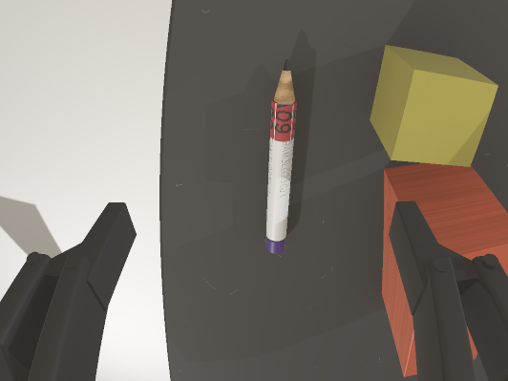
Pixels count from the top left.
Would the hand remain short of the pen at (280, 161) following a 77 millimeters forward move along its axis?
No.
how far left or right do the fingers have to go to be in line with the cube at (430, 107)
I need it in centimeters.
Something like 6.2 centimeters right.
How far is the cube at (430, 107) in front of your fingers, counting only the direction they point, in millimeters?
29 millimeters forward.
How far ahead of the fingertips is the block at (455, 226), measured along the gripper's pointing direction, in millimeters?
Roughly 14 millimeters ahead of the tips.
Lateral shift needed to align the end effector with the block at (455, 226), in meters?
0.078 meters right.
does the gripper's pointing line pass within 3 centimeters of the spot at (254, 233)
No.
